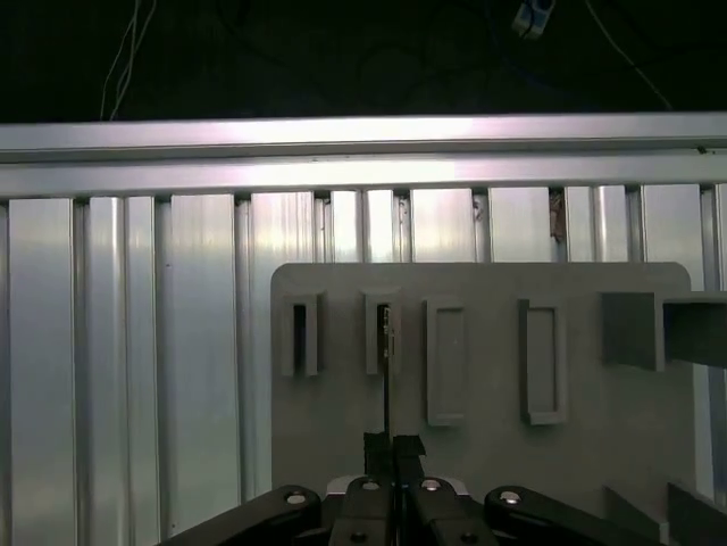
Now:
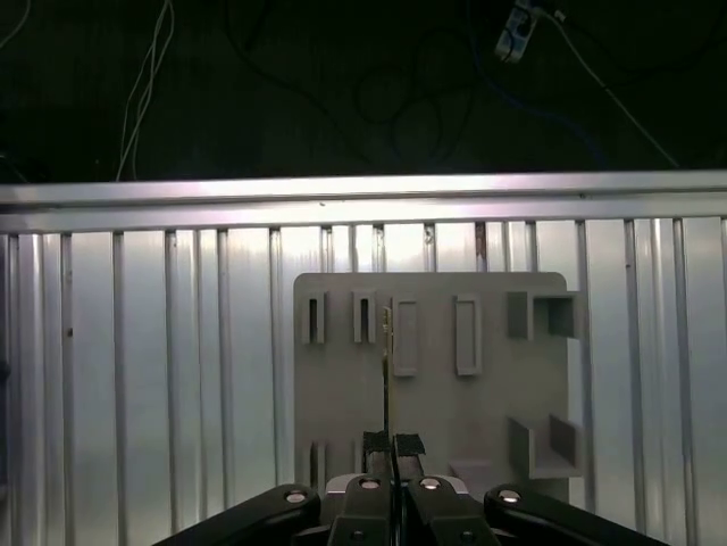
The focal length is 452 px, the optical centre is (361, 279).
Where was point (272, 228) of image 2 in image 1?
[238, 195]
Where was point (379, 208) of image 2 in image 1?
[404, 166]
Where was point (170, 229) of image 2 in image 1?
[82, 196]
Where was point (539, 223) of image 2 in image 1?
[645, 189]
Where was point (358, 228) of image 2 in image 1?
[371, 195]
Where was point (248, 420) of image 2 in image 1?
[200, 491]
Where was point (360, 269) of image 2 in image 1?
[375, 257]
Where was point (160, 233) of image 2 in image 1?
[66, 203]
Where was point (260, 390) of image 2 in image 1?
[219, 446]
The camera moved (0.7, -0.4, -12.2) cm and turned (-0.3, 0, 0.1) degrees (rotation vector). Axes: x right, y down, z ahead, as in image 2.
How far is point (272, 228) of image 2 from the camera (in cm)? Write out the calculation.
Same point in image 1: (238, 195)
Lens distortion: small
Corrected for the turn = (238, 195) rotated by (0.3, 0, -0.1) degrees = (238, 193)
Disparity in y = 193 - 228 = -35 px
Pixels from centre = 193 - 279 = -86 px
Depth = (focal length * move down - pixels from centre * move ahead) / disparity = (452 * (-0.4) - (-86) * (-12.2)) / (-35) = (-180.8 - 1049.2) / (-35) = -1230 / (-35) = 35.1 cm
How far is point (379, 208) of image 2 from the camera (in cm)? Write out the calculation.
Same point in image 1: (404, 166)
Lens distortion: small
Corrected for the turn = (404, 166) rotated by (0.3, 0, -0.1) degrees = (404, 163)
Disparity in y = 163 - 208 = -45 px
Pixels from centre = 163 - 279 = -116 px
Depth = (focal length * move down - pixels from centre * move ahead) / disparity = (452 * (-0.4) - (-116) * (-12.2)) / (-45) = (-180.8 - 1415.2) / (-45) = -1596 / (-45) = 35.5 cm
